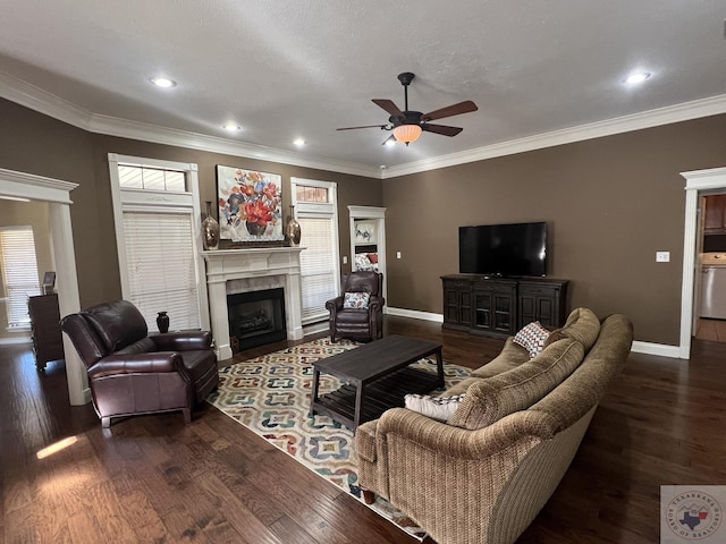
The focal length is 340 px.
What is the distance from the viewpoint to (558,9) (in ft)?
7.23

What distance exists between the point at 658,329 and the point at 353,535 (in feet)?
15.2

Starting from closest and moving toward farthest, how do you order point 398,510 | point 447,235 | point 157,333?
point 398,510 → point 157,333 → point 447,235

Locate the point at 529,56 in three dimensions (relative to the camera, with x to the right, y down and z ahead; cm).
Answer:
(134, -174, 275)

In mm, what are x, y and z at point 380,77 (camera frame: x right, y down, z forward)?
(156, -1723, 3031)

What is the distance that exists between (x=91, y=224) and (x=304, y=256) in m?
3.03

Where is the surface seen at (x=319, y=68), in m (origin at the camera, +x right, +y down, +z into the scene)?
(-0.36, -1.70, 2.86)

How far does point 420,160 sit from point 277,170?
263cm

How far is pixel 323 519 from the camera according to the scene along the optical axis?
6.33ft

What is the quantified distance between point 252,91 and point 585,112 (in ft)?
12.5

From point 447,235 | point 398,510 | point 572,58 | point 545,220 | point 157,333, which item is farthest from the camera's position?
point 447,235

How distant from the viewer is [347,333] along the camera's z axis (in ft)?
16.8

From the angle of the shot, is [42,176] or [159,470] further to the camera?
[42,176]

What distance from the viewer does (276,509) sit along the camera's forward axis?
2.01m

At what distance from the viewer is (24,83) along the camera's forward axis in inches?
114

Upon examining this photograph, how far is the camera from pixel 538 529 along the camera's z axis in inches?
72.1

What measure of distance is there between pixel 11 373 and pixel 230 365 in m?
2.80

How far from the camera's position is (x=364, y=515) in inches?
76.8

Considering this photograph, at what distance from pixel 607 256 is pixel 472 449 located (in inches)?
174

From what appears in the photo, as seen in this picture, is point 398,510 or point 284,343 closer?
point 398,510

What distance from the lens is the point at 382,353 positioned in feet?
11.0

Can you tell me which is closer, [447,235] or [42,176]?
[42,176]

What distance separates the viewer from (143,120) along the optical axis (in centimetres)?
389
